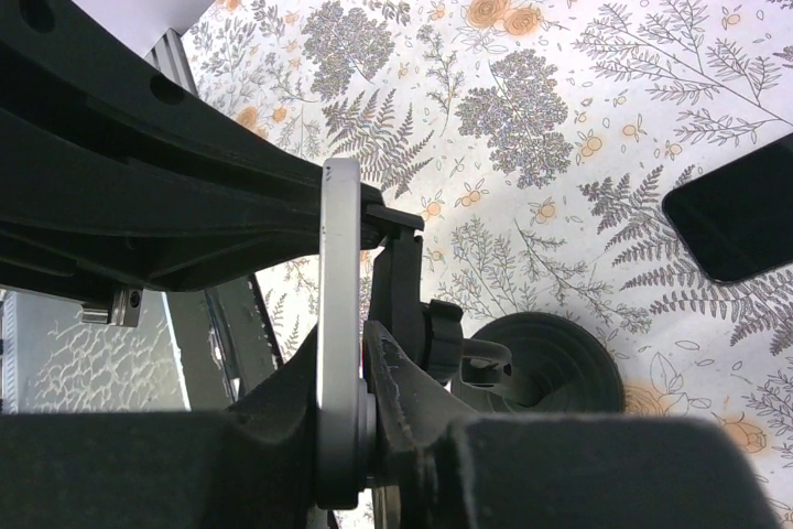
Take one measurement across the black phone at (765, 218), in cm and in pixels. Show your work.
True span: about 7.0 cm
Edges: (738, 160), (787, 263)
Span in the image = sqrt((787 - 738)^2 + (263 - 160)^2) = 114 px
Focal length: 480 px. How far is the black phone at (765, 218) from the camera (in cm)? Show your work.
Distance = focal length * true span / span in the image = 480 * 7.0 / 114 = 29.5 cm
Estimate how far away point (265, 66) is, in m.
0.595
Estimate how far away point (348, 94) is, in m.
0.506
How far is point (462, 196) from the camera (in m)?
0.403
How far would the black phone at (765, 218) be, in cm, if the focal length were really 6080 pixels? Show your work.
Distance = focal length * true span / span in the image = 6080 * 7.0 / 114 = 373.3 cm
